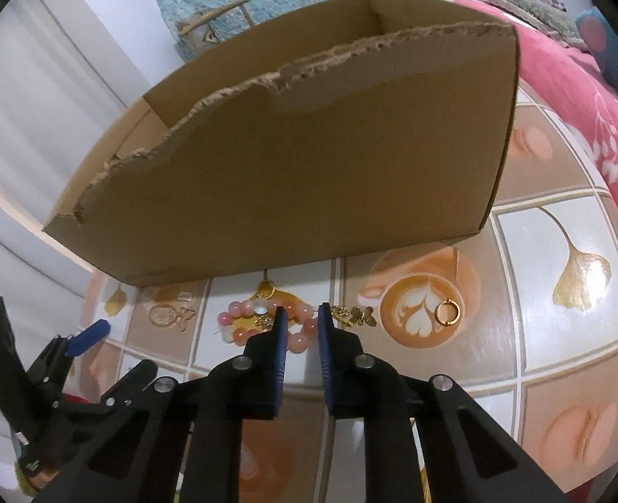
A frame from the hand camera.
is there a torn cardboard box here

yes

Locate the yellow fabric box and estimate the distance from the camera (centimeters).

I can't find the yellow fabric box in this picture.

